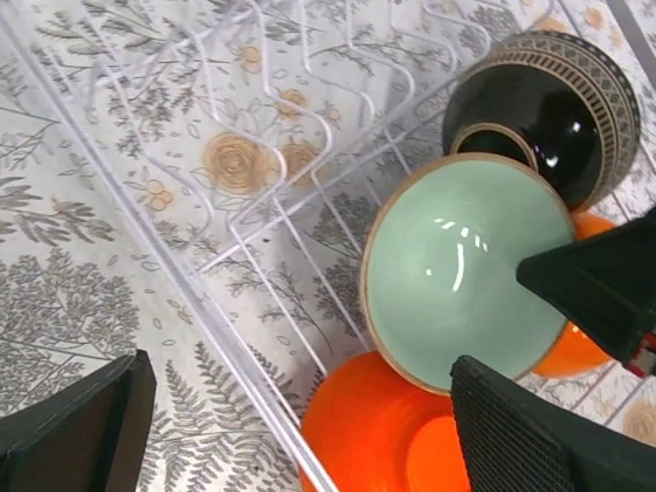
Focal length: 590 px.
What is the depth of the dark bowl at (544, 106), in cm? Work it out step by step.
True span ~ 10.1 cm
Opposite edges: (465, 74), (636, 151)
Span in the image = sqrt((636 - 465)**2 + (151 - 74)**2) = 188 px
Depth = focal length * true span / span in the image = 590 * 10.1 / 188 = 31.7 cm
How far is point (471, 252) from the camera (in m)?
0.311
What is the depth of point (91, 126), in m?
0.325
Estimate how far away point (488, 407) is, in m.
0.117
